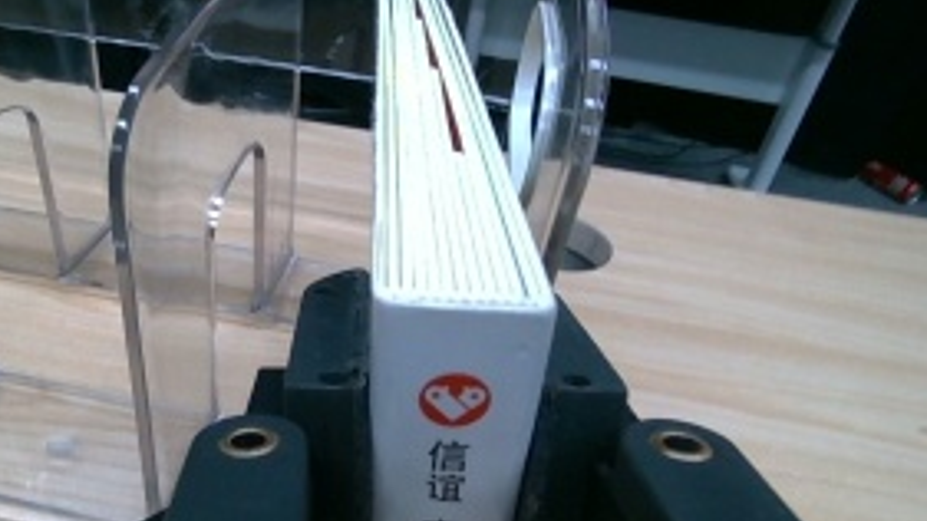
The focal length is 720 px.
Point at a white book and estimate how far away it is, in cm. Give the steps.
Location: (453, 262)
Edges: (369, 329), (551, 332)
Apparent span = √((551 - 369)² + (332 - 329)²) = 182 px
Physical span ≈ 1.7 cm
Depth = focal length · physical span / apparent span = 720 · 1.7 / 182 = 6.7 cm
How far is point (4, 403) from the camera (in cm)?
23.1
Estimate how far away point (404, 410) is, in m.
0.073
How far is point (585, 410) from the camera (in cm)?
7.5
